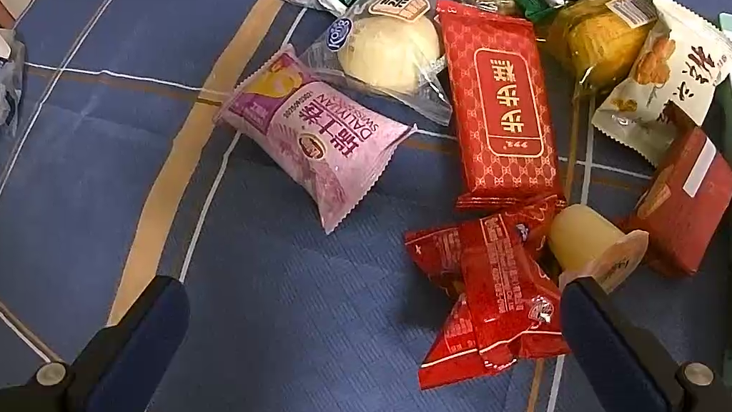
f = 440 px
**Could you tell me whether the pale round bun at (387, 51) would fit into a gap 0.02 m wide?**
no

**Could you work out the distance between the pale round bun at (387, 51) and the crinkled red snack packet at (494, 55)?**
around 0.058 m

